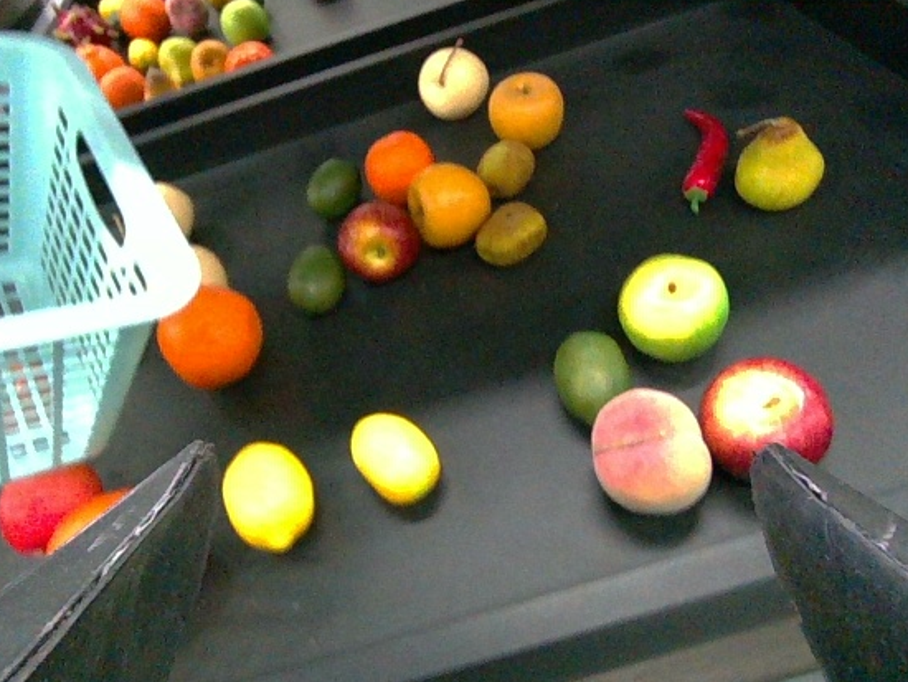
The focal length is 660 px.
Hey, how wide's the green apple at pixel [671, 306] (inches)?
Approx. 3.2 inches
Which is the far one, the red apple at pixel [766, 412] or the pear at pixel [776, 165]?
The pear
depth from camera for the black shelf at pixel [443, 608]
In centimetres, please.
Approx. 45.4 centimetres
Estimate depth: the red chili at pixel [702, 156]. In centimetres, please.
Approx. 64.9 centimetres
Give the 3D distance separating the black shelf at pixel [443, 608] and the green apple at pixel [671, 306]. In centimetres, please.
Approx. 27.4 centimetres
